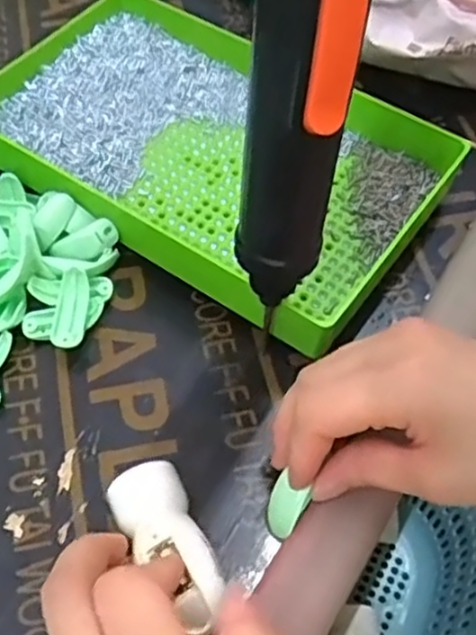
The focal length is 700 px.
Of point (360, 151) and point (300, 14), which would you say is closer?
point (300, 14)

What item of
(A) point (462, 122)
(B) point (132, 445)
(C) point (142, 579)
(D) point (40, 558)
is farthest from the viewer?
(A) point (462, 122)

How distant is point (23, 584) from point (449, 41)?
1.214 feet

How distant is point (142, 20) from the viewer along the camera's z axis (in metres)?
0.449

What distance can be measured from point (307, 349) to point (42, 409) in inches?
5.05

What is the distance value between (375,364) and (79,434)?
14.4 centimetres

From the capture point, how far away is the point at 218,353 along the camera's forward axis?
1.124ft

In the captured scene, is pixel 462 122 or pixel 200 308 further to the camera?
pixel 462 122

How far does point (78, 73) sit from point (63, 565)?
298 mm

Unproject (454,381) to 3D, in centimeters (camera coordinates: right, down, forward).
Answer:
(7.6, 2.3, 24.4)

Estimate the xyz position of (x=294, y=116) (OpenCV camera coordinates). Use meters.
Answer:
(0.017, -0.061, 0.215)

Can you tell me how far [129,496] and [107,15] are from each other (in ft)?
1.042

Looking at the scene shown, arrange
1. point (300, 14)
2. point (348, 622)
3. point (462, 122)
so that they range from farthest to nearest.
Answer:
point (462, 122)
point (348, 622)
point (300, 14)

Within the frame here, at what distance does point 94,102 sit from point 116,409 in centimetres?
18.7

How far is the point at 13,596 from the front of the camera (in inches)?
10.87

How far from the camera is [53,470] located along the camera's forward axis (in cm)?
30.8

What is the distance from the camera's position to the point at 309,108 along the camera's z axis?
20.8cm

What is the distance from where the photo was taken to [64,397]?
0.328 metres

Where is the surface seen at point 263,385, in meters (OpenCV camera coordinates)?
(0.012, 0.033, 0.337)

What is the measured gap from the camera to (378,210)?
379 millimetres

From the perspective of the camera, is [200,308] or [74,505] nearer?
[74,505]

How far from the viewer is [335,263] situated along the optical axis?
0.363m

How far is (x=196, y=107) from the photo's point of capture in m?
0.419
